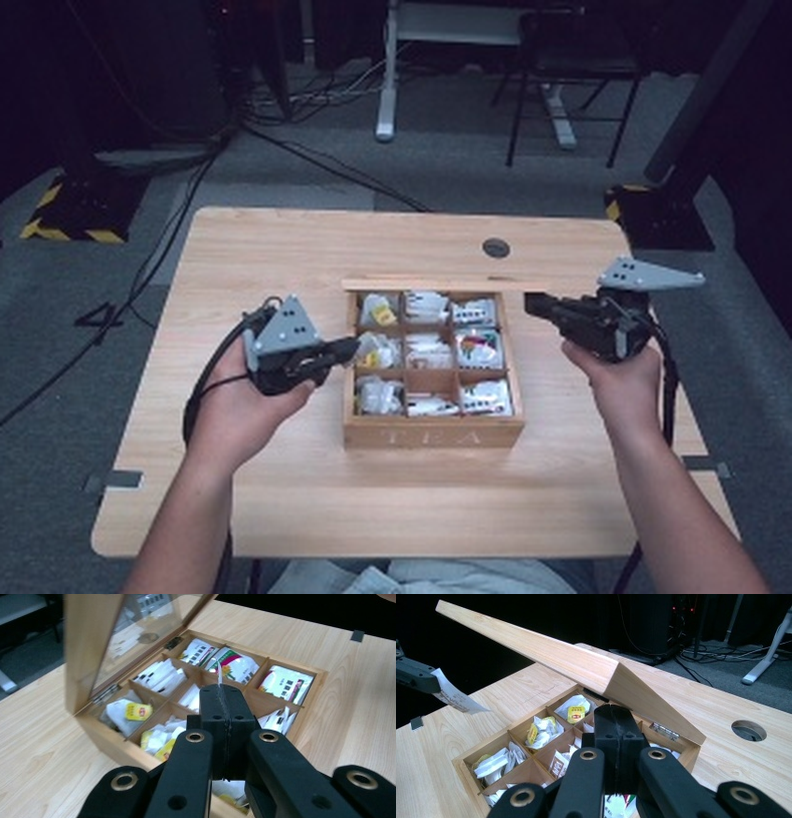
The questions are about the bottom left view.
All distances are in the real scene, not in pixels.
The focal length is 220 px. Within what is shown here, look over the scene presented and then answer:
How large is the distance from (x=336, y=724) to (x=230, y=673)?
17.3 cm

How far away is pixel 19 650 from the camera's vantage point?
182.4 cm

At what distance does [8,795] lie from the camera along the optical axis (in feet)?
0.900

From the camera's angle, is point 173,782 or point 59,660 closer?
point 173,782

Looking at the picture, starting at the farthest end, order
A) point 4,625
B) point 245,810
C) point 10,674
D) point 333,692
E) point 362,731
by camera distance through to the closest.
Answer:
1. point 4,625
2. point 10,674
3. point 333,692
4. point 362,731
5. point 245,810

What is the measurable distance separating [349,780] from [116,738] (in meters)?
0.217

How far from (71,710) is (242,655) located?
238 millimetres

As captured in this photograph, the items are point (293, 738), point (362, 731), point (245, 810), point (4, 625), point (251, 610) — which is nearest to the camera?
point (245, 810)

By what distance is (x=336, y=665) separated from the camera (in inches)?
15.79

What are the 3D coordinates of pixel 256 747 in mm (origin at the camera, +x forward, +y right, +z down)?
(73, 20, 14)

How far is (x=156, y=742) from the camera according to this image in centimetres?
23.4

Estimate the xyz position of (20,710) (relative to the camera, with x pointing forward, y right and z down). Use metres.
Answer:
(0.377, -0.303, 0.007)

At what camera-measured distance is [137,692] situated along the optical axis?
0.296 meters

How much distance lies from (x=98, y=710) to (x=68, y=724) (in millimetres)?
121

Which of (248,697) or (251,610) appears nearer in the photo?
(248,697)

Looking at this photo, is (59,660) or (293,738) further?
(59,660)

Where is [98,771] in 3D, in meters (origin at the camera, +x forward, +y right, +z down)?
(0.288, -0.131, 0.086)

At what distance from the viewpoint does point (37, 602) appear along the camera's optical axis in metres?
1.686

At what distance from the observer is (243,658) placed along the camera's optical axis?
0.320 meters

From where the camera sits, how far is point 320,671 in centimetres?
28.0

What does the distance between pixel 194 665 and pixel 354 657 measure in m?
0.328

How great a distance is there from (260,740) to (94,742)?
26.6 cm

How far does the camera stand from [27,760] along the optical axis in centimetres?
30.6
